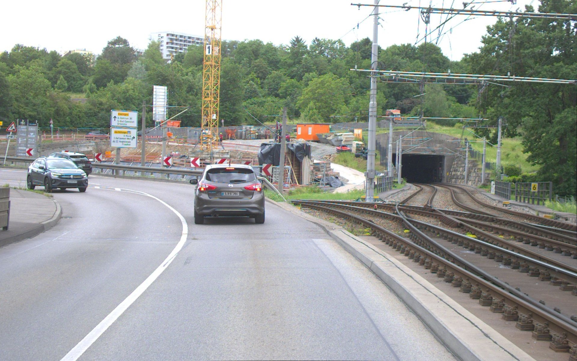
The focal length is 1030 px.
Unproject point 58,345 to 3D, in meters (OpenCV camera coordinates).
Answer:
(-1.91, 1.40, 8.61)

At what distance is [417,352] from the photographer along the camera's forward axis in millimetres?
8484

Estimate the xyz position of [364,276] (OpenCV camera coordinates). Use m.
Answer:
(1.07, 1.37, 14.27)

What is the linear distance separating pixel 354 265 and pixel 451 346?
23.7 ft

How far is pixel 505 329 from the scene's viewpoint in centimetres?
1023

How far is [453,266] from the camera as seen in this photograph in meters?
15.3

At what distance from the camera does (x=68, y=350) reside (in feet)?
27.6

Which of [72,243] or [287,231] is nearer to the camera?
[72,243]

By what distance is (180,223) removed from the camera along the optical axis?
85.8 feet

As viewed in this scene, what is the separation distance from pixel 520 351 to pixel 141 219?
20.5 metres

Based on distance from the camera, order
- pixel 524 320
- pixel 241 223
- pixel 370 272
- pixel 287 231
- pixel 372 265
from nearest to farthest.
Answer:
pixel 524 320 < pixel 370 272 < pixel 372 265 < pixel 287 231 < pixel 241 223

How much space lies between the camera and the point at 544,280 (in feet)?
49.8

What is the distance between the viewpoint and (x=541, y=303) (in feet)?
40.5

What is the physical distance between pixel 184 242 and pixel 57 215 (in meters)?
7.99

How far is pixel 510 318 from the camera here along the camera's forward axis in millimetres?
10916

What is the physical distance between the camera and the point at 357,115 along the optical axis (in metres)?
56.6

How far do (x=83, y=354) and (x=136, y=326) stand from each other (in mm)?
1397

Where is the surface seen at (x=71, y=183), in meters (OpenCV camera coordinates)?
(-9.35, 0.30, 44.86)

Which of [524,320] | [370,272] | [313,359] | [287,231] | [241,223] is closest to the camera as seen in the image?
[313,359]

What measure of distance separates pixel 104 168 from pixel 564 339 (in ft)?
188

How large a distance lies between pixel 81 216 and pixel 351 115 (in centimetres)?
2952

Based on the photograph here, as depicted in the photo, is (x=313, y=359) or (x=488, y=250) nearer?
(x=313, y=359)

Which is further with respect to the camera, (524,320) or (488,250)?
(488,250)
